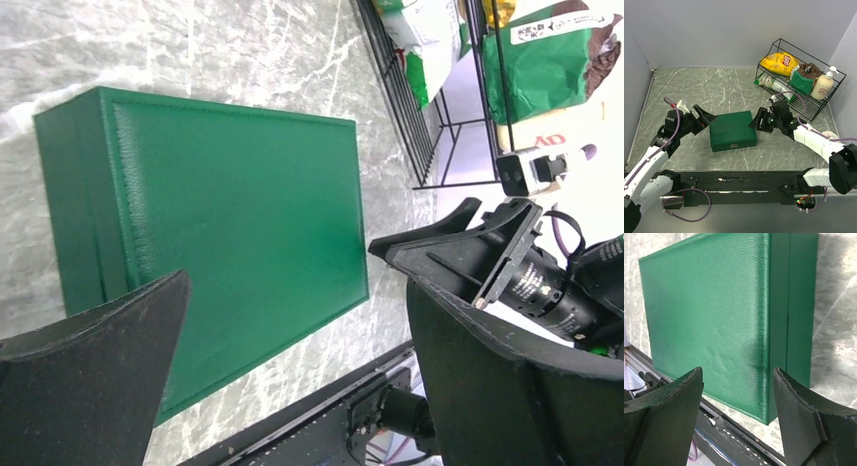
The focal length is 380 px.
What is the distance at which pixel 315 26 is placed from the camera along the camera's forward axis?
0.44m

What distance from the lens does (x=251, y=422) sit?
380mm

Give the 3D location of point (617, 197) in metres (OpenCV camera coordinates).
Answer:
(0.533, -0.066, 0.655)

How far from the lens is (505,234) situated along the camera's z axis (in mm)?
303

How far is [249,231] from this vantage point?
242 mm

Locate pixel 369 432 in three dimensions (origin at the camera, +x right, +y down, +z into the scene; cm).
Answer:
(8.6, 29.1, 55.8)

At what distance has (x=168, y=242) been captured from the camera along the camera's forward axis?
19.8 cm

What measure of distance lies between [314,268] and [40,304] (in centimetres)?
18.2

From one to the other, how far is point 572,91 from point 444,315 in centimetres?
50.0

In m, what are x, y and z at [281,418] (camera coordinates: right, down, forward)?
(-0.032, 0.204, 0.420)

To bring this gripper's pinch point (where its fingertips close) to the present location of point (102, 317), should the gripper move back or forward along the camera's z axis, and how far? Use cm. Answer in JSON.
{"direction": "back", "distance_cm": 5.5}

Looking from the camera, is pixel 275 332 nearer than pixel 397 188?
Yes

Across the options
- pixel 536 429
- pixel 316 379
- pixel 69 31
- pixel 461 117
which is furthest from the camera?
pixel 461 117

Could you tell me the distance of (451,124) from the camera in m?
0.77

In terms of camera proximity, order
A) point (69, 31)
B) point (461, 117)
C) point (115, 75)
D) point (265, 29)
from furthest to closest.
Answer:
point (461, 117) > point (265, 29) > point (115, 75) > point (69, 31)

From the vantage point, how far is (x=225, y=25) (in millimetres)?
335

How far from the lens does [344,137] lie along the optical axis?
332mm

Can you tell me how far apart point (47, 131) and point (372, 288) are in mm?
456

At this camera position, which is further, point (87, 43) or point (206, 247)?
point (87, 43)

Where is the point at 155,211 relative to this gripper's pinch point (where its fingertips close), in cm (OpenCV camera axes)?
(-7.3, -3.0, 4.3)

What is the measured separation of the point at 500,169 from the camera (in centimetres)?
36.5

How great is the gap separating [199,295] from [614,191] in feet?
2.45

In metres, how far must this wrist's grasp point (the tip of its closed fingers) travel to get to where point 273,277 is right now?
0.11

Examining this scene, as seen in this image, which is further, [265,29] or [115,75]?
[265,29]

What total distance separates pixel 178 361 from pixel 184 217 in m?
0.08

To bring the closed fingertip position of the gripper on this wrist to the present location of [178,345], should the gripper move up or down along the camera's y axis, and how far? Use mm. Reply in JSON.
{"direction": "down", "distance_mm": 42}

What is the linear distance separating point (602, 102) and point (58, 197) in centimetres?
64.6
